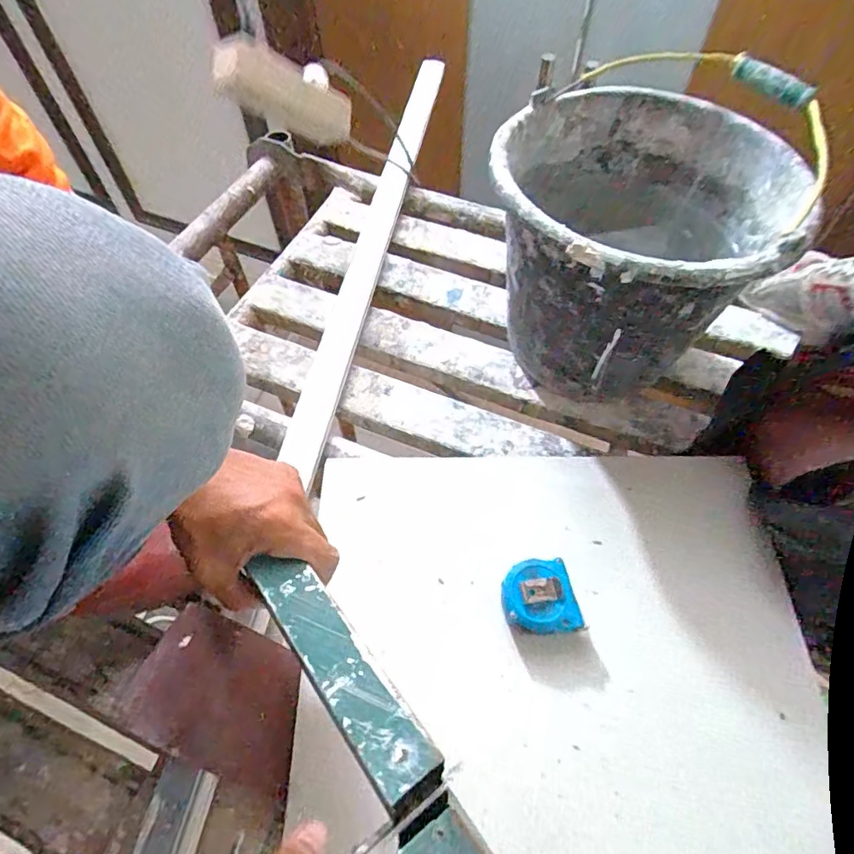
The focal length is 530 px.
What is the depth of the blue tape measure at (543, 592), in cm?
46.1
